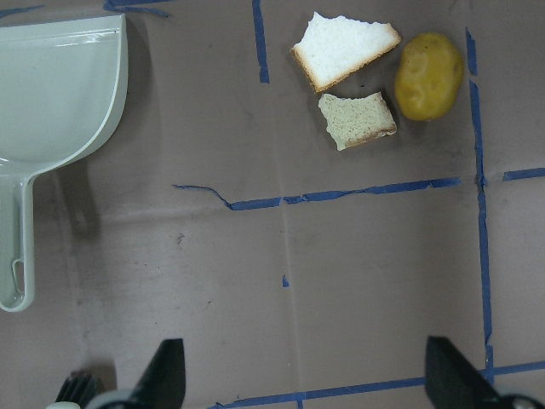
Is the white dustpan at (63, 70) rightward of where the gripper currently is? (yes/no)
No.

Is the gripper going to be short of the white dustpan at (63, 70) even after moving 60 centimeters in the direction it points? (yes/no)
No.

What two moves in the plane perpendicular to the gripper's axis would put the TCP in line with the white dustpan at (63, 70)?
Left 24.6 centimeters, up 17.4 centimeters.

